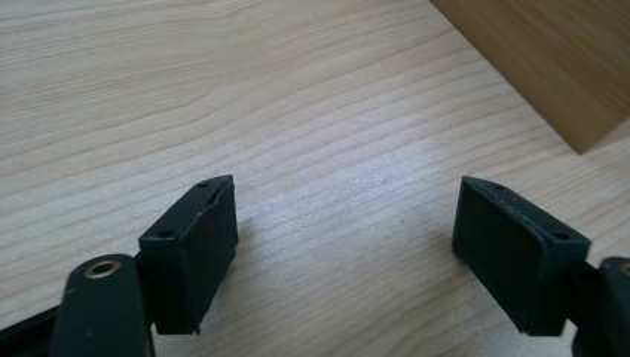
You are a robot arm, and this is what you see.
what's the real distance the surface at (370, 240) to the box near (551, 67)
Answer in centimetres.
9.4 cm
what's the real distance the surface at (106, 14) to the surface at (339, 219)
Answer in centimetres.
15.9 cm
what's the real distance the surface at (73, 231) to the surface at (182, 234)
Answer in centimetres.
7.1 cm
